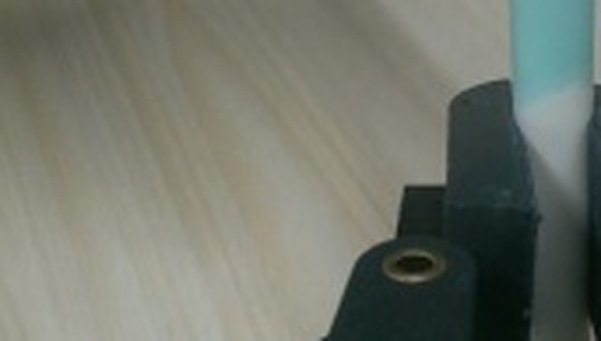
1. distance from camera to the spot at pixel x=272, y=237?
15.3 centimeters
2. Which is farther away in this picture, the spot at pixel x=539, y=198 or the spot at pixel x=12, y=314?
The spot at pixel x=12, y=314
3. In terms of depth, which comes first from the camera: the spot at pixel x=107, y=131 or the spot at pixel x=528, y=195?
The spot at pixel x=528, y=195
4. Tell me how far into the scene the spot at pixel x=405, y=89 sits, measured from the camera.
15.8 centimeters
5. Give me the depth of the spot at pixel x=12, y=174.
18.6 centimeters
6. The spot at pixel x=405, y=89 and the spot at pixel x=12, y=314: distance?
8.8 centimeters
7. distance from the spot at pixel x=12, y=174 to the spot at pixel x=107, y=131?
2.2 centimeters
